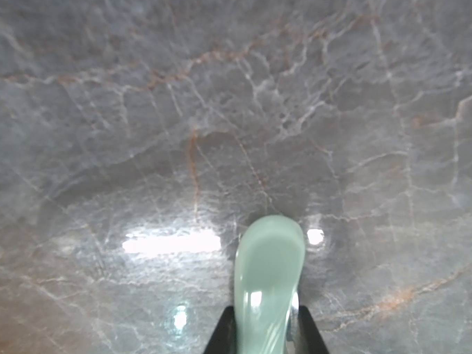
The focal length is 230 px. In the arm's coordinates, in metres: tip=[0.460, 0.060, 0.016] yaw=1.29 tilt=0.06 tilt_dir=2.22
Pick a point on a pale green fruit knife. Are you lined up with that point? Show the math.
Pale green fruit knife: at (267, 272)
Going straight down, the gripper lands at: (264, 320)
Offset right in the picture ≈ 0.001 m
Offset up in the picture ≈ 0.026 m
Picture right, in the arm's axes = (cos(yaw), sin(yaw)) = (cos(1.29), sin(1.29)) = (0.277, 0.961)
Picture up, in the arm's axes = (-sin(yaw), cos(yaw)) = (-0.961, 0.277)
Move = offset right × picture right + offset up × picture up = 0.001 × (0.277, 0.961) + 0.026 × (-0.961, 0.277) = (-0.025, 0.008) m
Goal = tip + move = (0.460, 0.060) + (-0.025, 0.008) = (0.435, 0.068) m
Distance to move = √((-0.025)² + 0.008²) = 0.026 m
Lined up (within 0.02 m)? 0.026 ≥ 0.02, so no
